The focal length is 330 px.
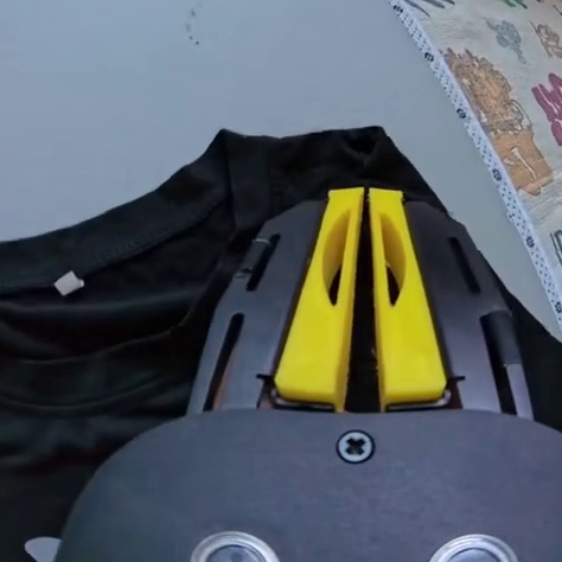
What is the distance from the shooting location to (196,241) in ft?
0.62

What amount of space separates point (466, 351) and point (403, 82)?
0.27 m

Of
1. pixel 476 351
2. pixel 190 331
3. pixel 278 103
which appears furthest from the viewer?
pixel 278 103

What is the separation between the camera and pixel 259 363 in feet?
0.25

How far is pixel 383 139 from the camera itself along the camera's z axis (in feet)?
0.69

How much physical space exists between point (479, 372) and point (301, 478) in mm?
42

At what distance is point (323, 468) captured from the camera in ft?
0.18

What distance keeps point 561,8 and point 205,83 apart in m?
0.85

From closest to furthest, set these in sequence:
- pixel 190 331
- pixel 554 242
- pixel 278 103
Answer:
pixel 190 331 → pixel 278 103 → pixel 554 242

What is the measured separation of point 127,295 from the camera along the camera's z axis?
0.18m

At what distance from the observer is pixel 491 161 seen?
26.1 centimetres

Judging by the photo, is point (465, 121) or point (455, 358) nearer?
point (455, 358)

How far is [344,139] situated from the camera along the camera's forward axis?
21.3cm

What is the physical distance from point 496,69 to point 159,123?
38.8 cm

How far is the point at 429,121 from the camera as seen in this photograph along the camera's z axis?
24.7 centimetres

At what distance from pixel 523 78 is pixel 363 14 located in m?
0.25

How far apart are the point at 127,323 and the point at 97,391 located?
0.143 feet

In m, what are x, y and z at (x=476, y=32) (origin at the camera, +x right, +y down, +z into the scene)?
(0.244, -0.314, 0.293)

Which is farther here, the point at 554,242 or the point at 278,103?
the point at 554,242

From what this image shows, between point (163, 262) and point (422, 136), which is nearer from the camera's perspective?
point (163, 262)

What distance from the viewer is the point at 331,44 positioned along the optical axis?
23.5 cm

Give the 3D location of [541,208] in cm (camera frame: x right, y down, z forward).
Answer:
(27.5, -6.4, 27.5)

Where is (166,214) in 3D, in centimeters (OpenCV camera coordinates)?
(-6.8, -3.6, 19.1)
